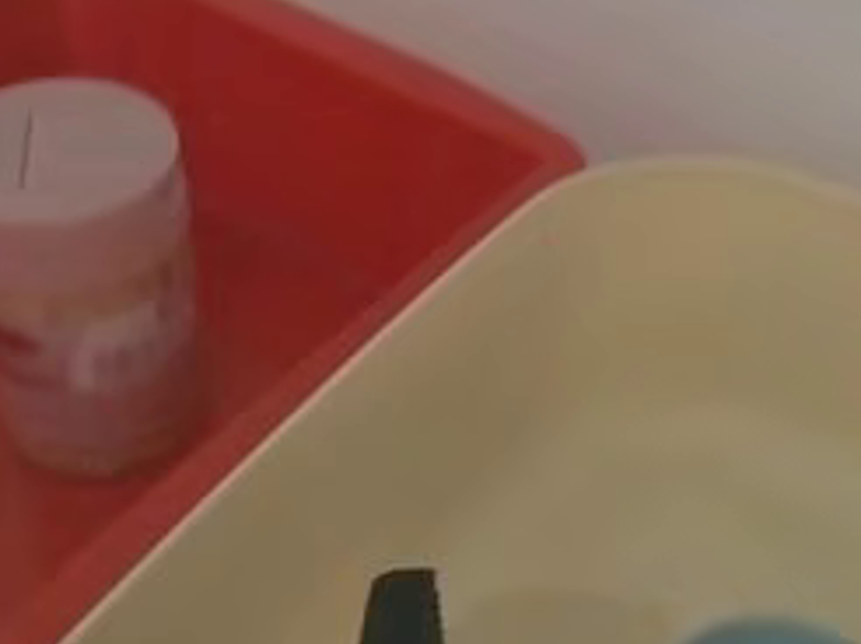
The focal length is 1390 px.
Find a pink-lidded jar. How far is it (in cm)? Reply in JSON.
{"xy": [61, 187], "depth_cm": 28.0}
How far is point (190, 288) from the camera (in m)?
0.314
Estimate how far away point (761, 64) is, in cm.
39.5
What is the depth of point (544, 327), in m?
0.330
